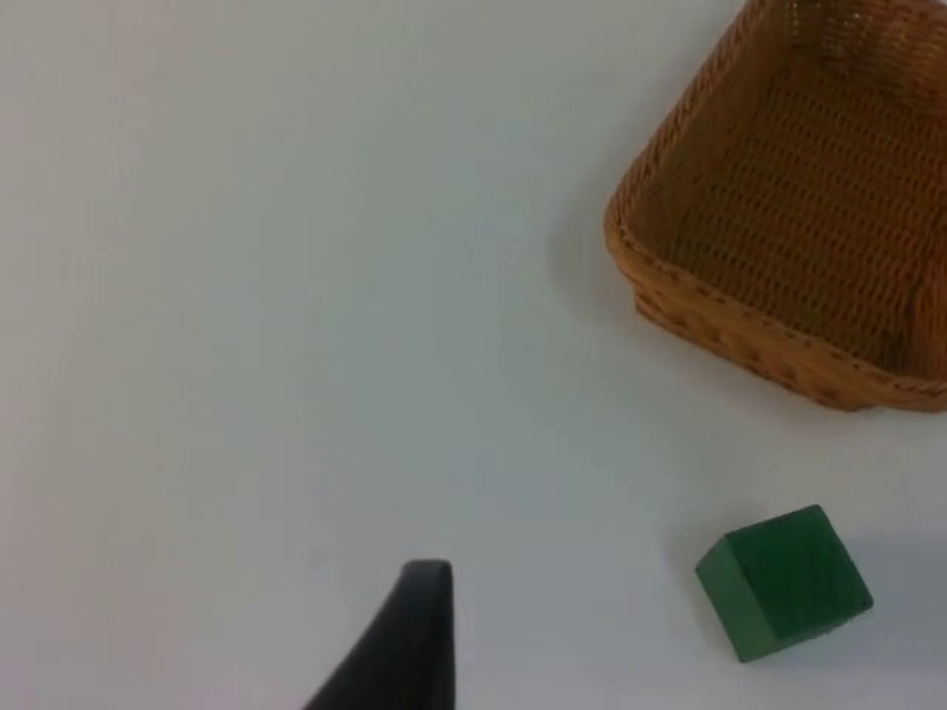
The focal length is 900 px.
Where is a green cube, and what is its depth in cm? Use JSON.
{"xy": [784, 582], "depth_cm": 38.5}
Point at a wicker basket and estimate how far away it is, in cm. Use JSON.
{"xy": [666, 266], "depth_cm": 44.4}
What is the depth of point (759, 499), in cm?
45.8
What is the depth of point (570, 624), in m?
0.420
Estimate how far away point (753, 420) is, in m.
0.480
